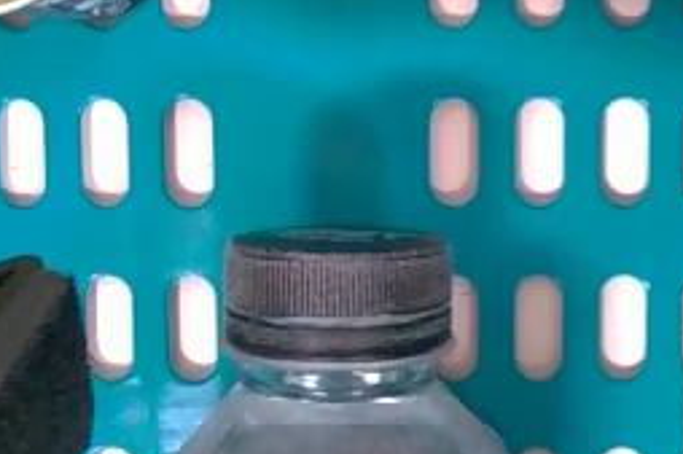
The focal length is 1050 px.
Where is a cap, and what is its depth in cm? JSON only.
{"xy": [313, 291], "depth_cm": 16.8}
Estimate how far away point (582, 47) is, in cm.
22.3
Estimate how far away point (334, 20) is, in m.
0.222
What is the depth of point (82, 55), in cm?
22.2
